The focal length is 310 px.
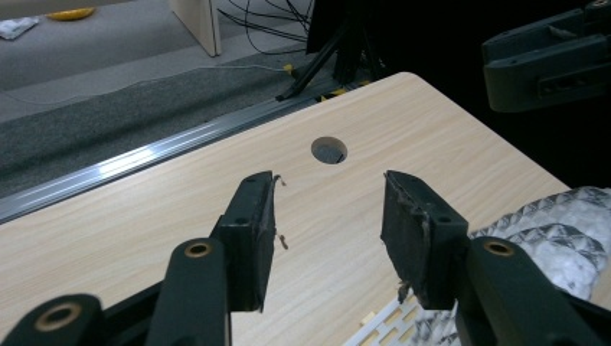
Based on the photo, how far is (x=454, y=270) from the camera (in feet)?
0.239

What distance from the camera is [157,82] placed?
1412 mm

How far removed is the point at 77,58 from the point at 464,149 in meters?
1.717

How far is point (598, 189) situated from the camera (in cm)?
15.5

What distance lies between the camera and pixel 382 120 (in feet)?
1.540

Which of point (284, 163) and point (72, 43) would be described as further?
point (72, 43)

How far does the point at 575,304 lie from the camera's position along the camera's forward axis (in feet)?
0.194

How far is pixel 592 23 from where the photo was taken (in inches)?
5.79

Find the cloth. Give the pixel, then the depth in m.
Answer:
[555,232], 0.140 m

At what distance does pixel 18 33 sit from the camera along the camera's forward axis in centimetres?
148.3

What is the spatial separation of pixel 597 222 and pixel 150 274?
0.328 m

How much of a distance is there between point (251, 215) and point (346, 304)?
0.839 ft

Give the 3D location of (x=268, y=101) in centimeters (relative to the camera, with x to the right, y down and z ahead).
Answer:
(-16.5, -32.2, 140.8)

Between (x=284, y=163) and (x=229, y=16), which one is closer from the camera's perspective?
(x=284, y=163)

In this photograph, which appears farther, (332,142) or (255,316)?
(332,142)

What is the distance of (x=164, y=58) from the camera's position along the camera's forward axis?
1.533 metres

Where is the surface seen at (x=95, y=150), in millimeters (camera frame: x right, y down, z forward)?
(-773, -83, 1144)

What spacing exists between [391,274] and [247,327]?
151 millimetres
